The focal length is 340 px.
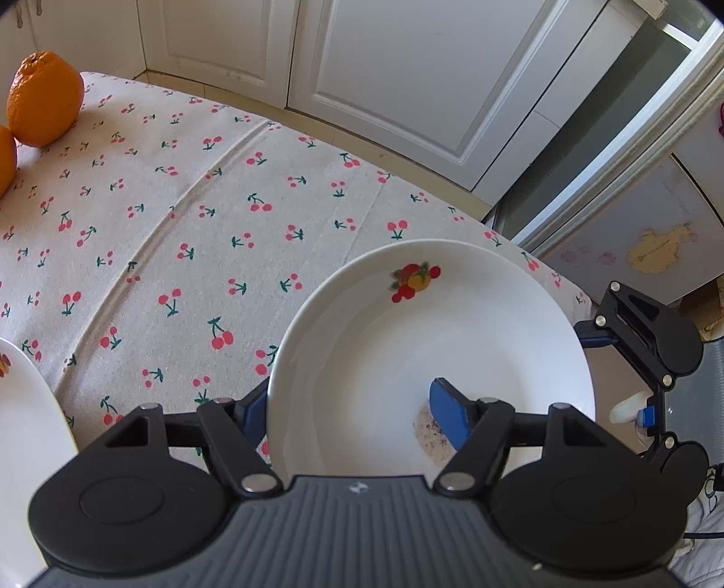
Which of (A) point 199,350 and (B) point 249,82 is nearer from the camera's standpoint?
(A) point 199,350

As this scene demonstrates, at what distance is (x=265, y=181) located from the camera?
20.9 centimetres

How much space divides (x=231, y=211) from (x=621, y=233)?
0.935m

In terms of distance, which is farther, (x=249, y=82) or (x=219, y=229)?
(x=249, y=82)

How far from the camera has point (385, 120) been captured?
0.787m

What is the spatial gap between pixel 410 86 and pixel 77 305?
30.89 inches

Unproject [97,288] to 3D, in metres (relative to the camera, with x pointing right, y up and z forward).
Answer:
(-0.156, 0.009, 0.157)

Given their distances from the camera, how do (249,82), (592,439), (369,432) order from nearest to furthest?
(592,439)
(369,432)
(249,82)

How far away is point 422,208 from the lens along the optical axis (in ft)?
0.745

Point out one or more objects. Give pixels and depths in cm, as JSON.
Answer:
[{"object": "cherry-print tablecloth", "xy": [181, 217], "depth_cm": 18.6}, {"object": "white plate", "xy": [430, 344], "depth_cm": 17.0}]

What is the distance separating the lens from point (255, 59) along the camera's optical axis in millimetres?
717

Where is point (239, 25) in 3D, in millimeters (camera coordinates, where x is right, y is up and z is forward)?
(-317, 737, 620)

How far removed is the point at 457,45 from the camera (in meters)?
0.527

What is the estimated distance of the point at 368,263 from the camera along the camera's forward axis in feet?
0.504

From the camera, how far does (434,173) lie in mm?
872

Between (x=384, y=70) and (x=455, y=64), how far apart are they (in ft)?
0.563

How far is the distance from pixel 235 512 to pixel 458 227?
0.220 metres

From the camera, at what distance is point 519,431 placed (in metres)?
0.087
